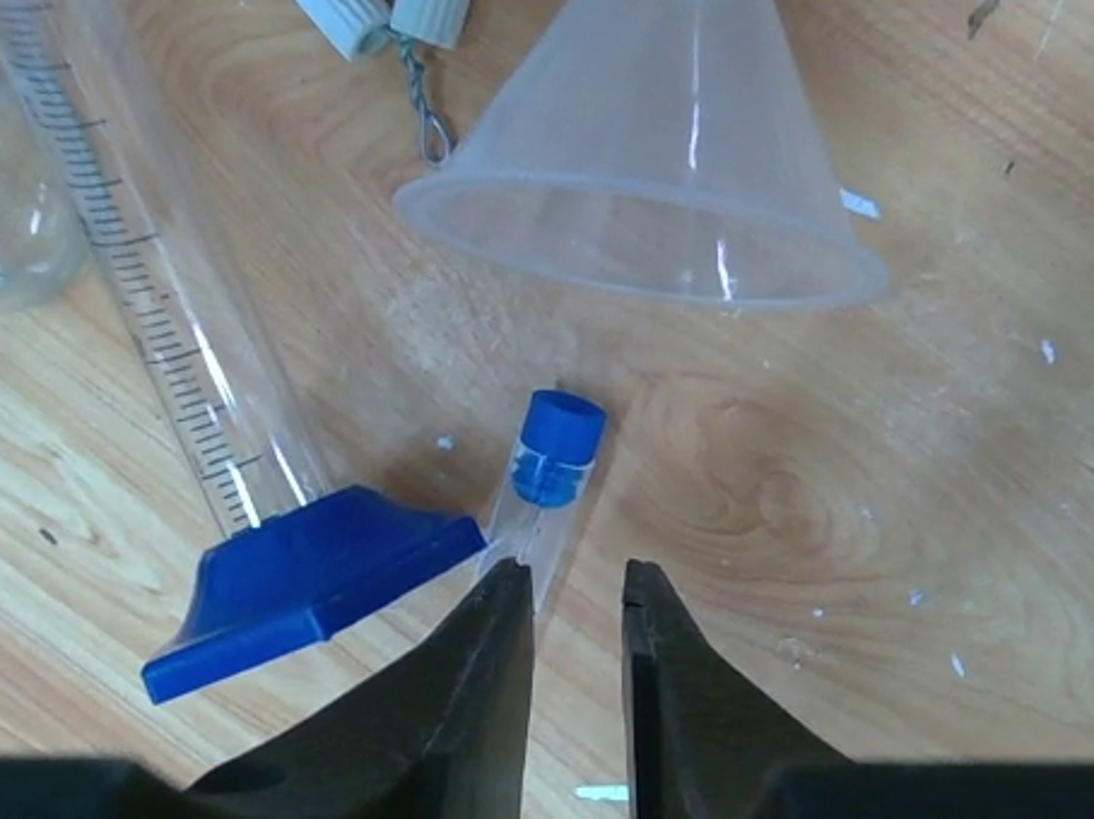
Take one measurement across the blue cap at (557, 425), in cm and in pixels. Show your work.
Actual size ≈ 1.3 cm
Edges: (525, 415), (601, 440)
Size in the image = √((601 - 525)² + (440 - 415)²) = 80 px
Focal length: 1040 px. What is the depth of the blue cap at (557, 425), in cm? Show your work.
Depth = focal length × actual size / size in the image = 1040 × 1.3 / 80 = 16.9 cm
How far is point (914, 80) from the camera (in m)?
0.154
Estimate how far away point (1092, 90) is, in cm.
15.0
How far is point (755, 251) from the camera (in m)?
0.159
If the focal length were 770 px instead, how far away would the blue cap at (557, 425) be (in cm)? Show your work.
Depth = focal length × actual size / size in the image = 770 × 1.3 / 80 = 12.5 cm
